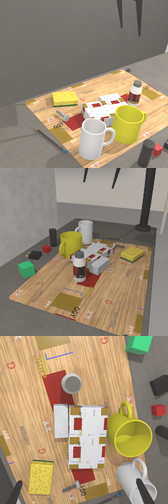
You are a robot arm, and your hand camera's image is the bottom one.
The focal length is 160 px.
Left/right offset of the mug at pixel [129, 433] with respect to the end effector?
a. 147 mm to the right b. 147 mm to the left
a
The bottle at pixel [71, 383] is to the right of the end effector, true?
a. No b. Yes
a
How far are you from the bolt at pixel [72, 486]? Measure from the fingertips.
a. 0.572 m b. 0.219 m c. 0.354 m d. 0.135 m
c
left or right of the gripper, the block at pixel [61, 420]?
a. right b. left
b
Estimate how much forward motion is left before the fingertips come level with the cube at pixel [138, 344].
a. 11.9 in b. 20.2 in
a
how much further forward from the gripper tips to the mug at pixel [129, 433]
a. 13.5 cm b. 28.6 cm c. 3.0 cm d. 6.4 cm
b
